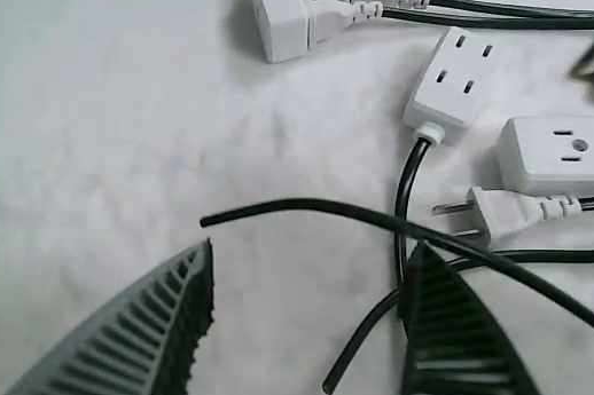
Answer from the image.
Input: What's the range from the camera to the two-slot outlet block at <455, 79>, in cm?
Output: Approximately 22.2 cm.
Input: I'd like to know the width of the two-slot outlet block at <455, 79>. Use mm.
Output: Close to 28 mm.
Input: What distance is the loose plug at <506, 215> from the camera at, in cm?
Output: 19.8 cm, roughly.
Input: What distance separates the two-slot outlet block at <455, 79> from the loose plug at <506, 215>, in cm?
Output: 6.1 cm or so.
